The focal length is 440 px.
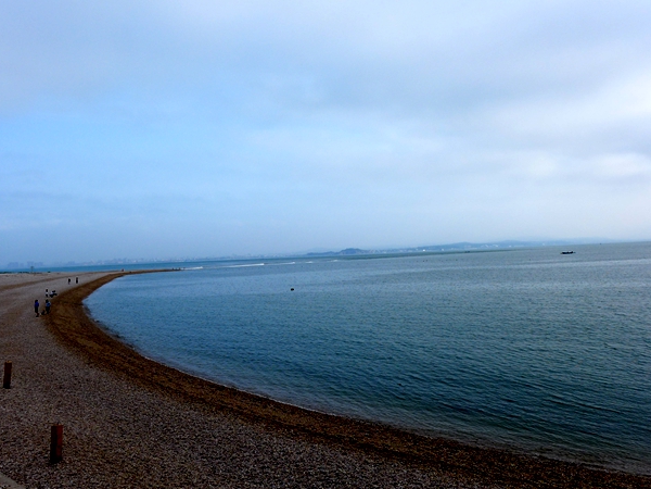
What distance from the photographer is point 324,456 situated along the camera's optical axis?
12.1 meters

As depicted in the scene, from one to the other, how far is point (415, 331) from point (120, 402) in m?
22.6

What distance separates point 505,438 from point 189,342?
70.9ft

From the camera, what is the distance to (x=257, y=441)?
12901 mm

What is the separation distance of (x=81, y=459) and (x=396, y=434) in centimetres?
974

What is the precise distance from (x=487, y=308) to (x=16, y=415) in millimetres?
40945

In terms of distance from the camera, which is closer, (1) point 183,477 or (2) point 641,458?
(1) point 183,477

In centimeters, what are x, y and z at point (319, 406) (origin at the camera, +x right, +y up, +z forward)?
(-29, -660, 1783)

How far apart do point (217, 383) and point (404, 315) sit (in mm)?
23777

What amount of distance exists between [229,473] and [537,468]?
8678 mm

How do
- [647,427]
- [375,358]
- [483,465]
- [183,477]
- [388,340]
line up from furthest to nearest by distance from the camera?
[388,340]
[375,358]
[647,427]
[483,465]
[183,477]

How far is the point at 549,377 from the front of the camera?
72.1 feet

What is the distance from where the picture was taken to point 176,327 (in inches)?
1448

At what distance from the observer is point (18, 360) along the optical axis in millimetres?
20035

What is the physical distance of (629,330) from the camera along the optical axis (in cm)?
3268

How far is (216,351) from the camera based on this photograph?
27.6 meters

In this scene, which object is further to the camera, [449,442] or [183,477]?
[449,442]

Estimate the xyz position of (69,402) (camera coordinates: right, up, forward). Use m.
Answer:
(-9.09, -5.64, 14.77)

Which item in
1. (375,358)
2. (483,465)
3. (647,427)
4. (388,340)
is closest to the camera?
(483,465)

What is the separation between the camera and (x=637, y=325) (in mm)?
34524

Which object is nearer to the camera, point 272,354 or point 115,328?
point 272,354

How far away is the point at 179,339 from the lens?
3139 centimetres

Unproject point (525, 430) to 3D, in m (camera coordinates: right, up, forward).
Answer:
(6.86, -6.47, 15.94)
